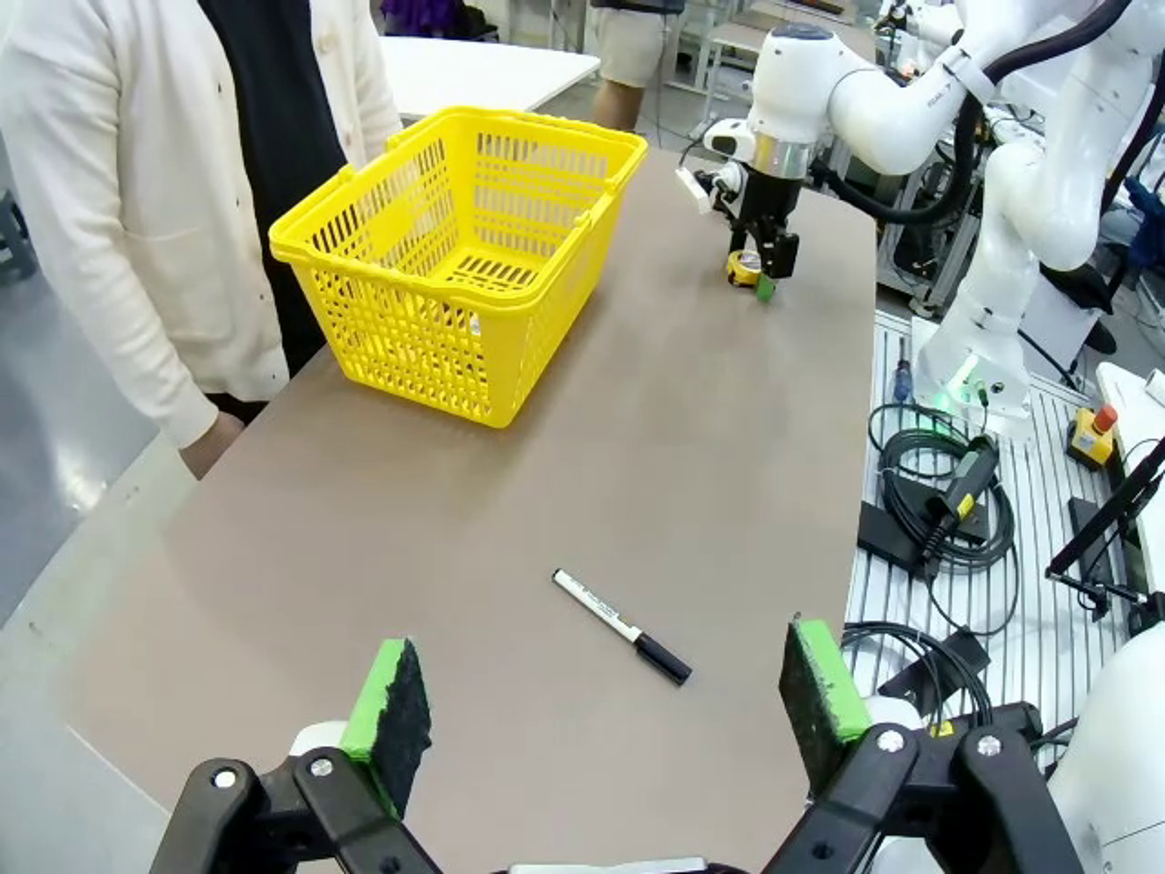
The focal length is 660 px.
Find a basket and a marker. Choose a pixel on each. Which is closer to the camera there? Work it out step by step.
Basket: at (446, 259), depth ≈ 79.7 cm
Marker: at (648, 647), depth ≈ 49.2 cm
Compare the depths: 49.2 < 79.7
Answer: marker
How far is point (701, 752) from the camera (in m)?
0.447
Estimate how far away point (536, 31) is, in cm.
331.4
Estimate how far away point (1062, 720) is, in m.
0.593
